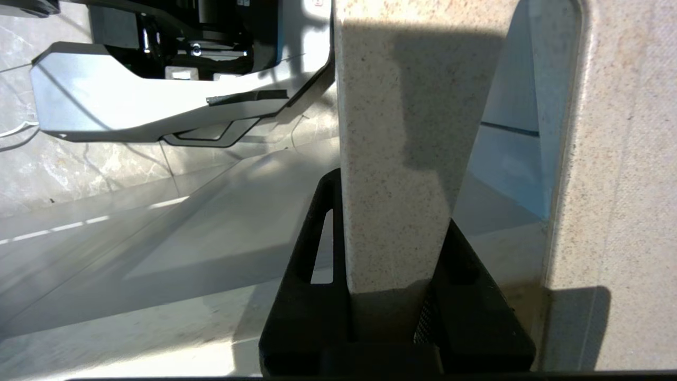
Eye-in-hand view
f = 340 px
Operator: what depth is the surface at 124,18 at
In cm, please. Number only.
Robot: 75.5
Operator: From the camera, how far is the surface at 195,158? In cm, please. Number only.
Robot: 97.3
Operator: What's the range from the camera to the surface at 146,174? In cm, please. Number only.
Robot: 97.3
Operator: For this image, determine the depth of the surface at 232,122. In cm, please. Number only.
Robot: 70.1
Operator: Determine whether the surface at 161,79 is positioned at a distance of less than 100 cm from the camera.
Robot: Yes
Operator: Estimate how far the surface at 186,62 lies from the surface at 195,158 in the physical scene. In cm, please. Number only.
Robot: 31.2
